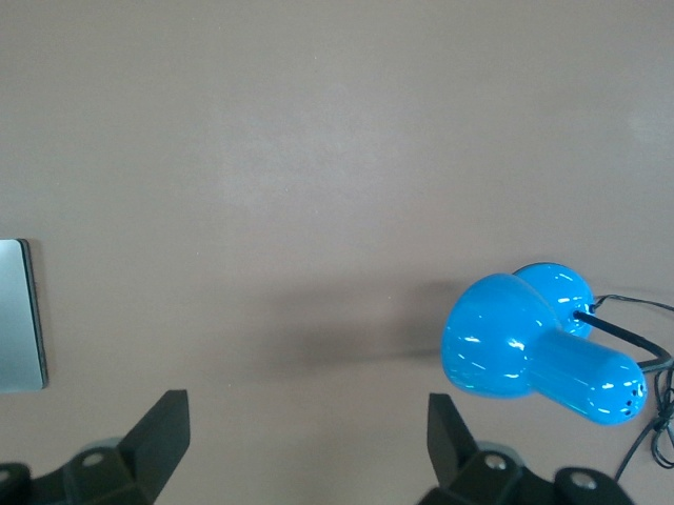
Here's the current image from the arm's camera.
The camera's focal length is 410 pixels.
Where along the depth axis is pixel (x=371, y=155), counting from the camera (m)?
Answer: about 0.538 metres
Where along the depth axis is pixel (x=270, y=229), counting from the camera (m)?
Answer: about 0.547 metres
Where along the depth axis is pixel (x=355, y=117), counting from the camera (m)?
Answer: about 0.532 metres
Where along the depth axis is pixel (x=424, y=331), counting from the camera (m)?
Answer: about 0.566 metres
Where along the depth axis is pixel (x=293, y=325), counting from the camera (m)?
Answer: about 0.562 metres
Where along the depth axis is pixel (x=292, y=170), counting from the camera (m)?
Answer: about 0.539 metres
